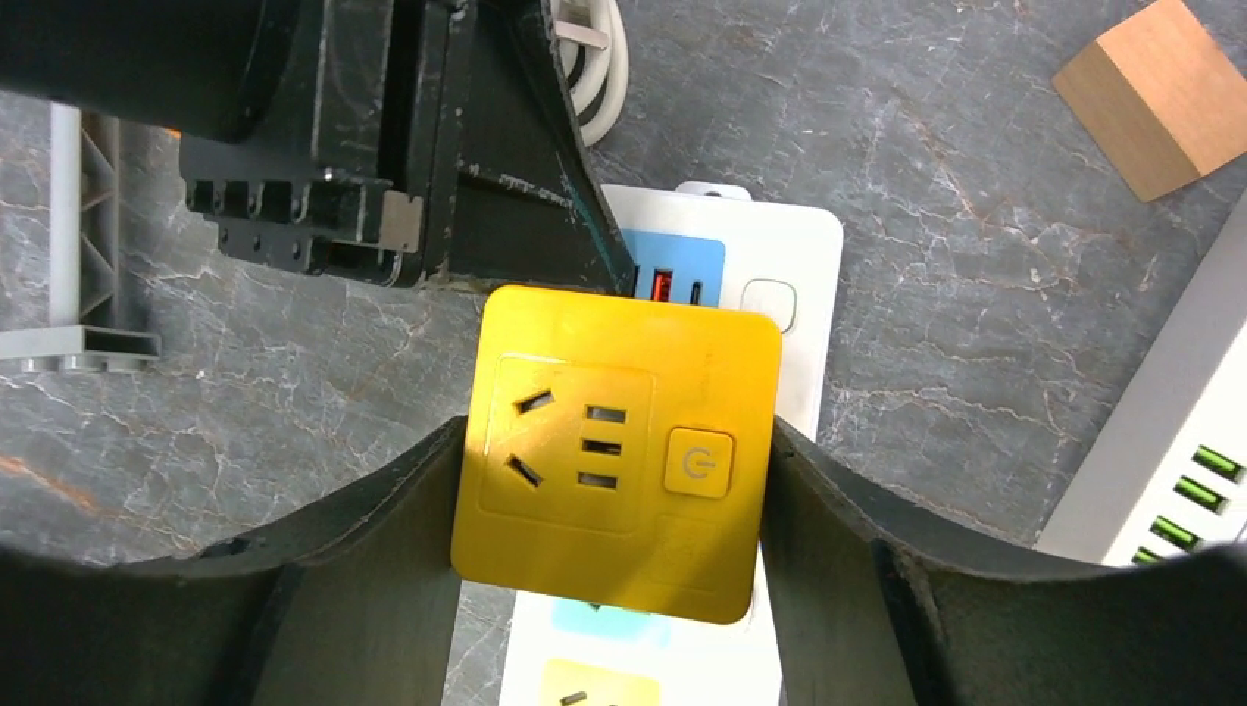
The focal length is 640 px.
measured depth of the yellow plug cube located at [621, 412] (mm) = 119
real distance the yellow plug cube located at [621, 412] to the white power strip located at [1153, 503] (mm) = 151
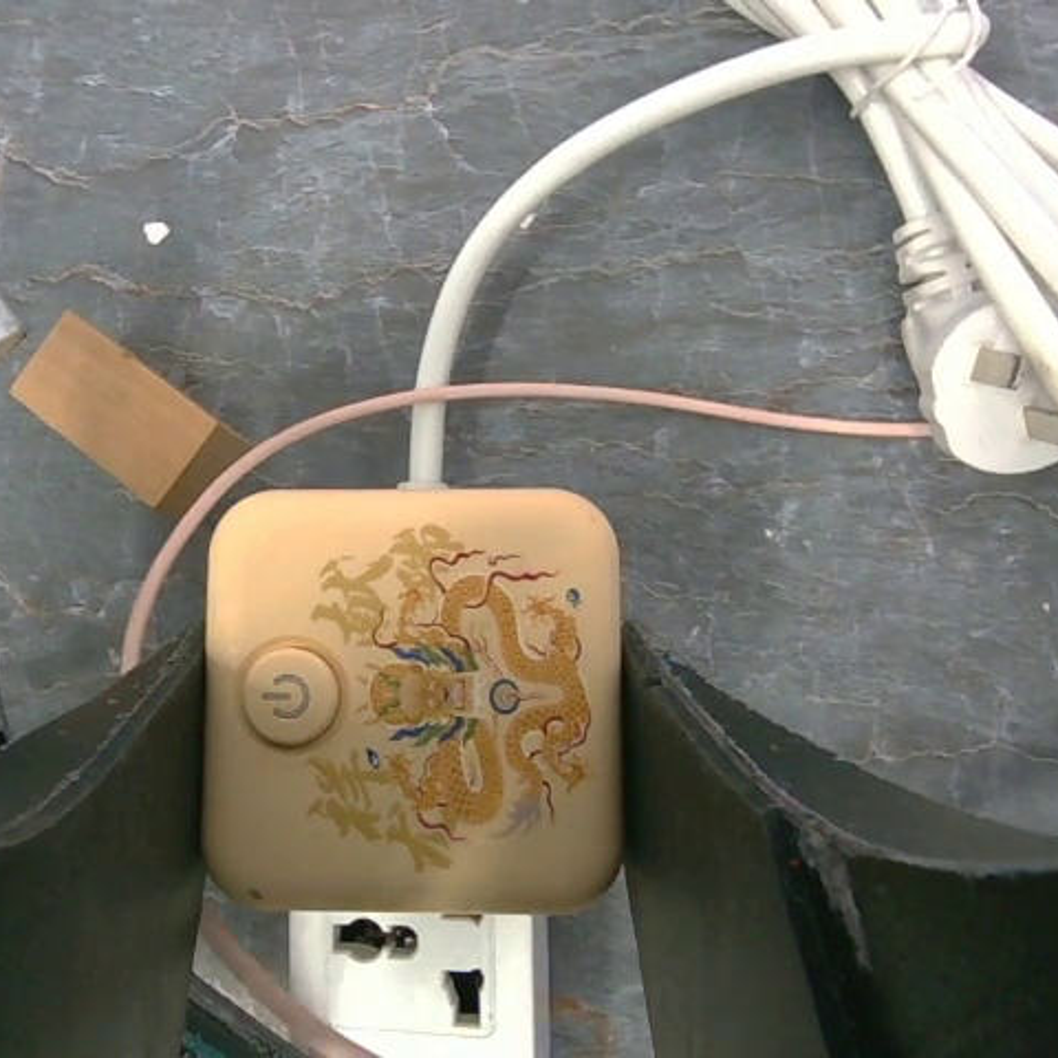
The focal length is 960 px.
measured depth of the white two-socket strip located at [441, 997] (mm) = 188
real distance the wooden block located at [91, 391] to the white two-socket strip located at [441, 997] (mm) = 153
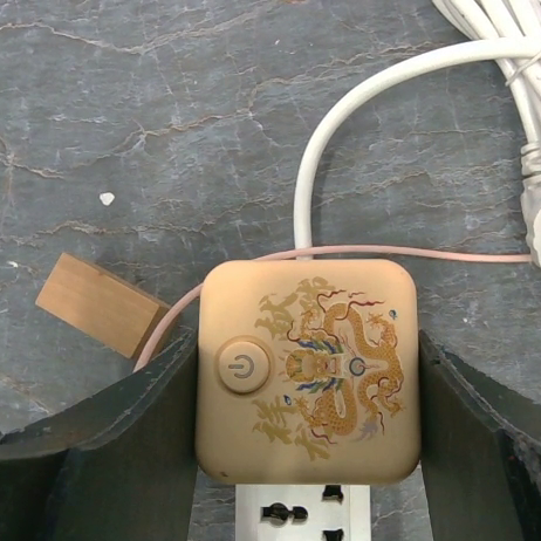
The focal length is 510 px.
measured depth of the small wooden block located at [86, 295] (mm) = 207
